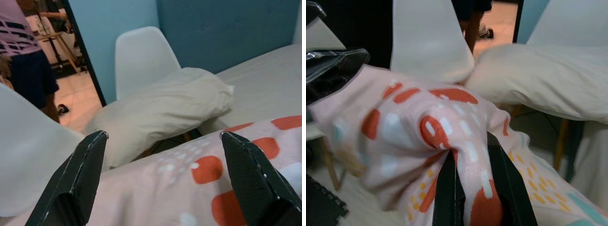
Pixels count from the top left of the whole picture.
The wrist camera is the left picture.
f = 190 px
Question: The spot at [196, 101] is how far from the spot at [30, 44]? Give it in inches. Use a full sentence.
Answer: The straight-line distance between the spot at [30, 44] and the spot at [196, 101] is 38.4 in.

Question: Estimate how far from the lens the spot at [30, 44] is. Give it in inches. Use a full sentence.
Answer: From the viewpoint of this photo, the spot at [30, 44] is 42.2 in away.

Question: Estimate depth: the spot at [234, 151]. Give it in inches. Use a full sentence.
Answer: The camera sees the spot at [234, 151] at a depth of 3.9 in.

Question: Checking: how far is the spot at [196, 101] from my camera right now? Give it in inches. Use a full sentence.
Answer: From where the picture was taken, the spot at [196, 101] is about 28.5 in away.

Question: Depth check: is the spot at [257, 172] in front of the spot at [235, 95] from the camera's point of view?
Answer: Yes

Question: Depth to the spot at [272, 185], please. Give it in inches. Use a full sentence.
Answer: The z-distance from the camera to the spot at [272, 185] is 2.8 in.

Question: If I'm looking through this camera, how far away is the spot at [51, 179]? Give it in inches. Use a full sentence.
Answer: Along the camera's viewing axis, the spot at [51, 179] is 2.9 in out.

Question: Give the 3D distance separating the spot at [51, 179] and the spot at [257, 172]. Give it in inches. Use a full sentence.
Answer: The direct distance between the spot at [51, 179] and the spot at [257, 172] works out to 3.2 in.

